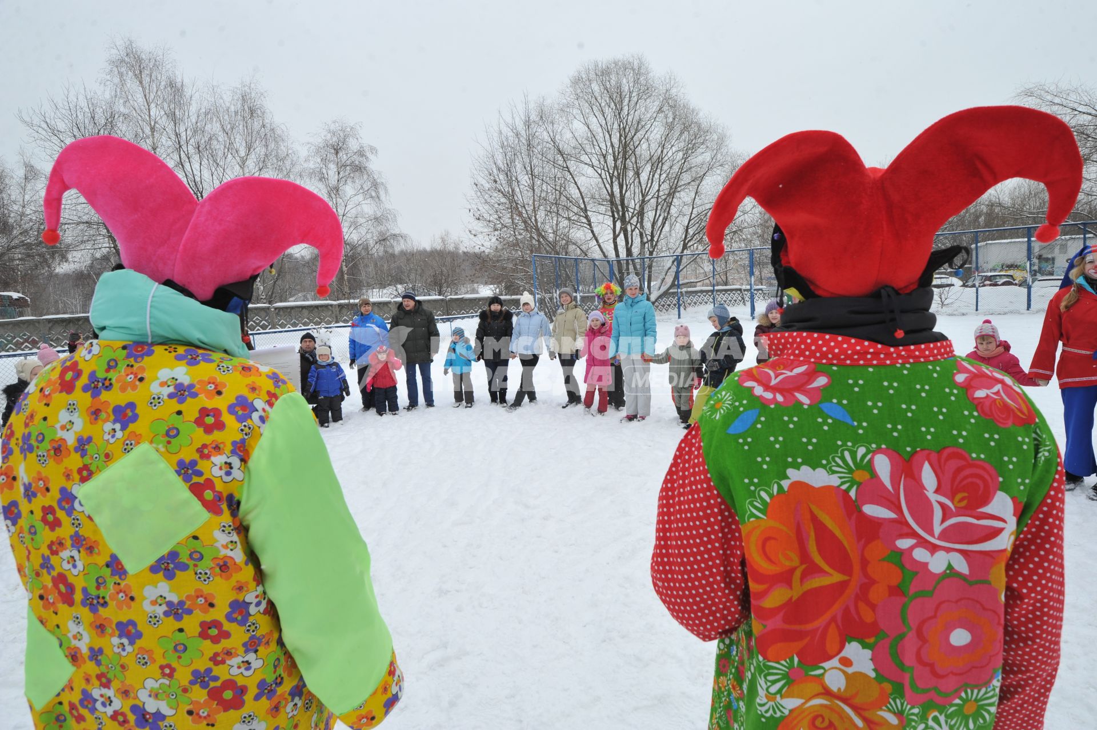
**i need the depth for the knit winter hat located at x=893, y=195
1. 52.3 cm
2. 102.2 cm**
2.

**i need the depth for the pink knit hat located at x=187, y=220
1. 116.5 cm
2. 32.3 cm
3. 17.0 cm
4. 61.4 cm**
1.

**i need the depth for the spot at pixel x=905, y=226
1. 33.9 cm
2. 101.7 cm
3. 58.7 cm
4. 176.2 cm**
2.

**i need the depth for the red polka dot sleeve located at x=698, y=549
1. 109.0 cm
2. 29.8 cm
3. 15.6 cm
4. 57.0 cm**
1.

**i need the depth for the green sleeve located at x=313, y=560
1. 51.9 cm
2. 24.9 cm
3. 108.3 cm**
3.

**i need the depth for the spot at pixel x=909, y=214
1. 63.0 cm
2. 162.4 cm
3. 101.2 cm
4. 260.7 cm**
3.

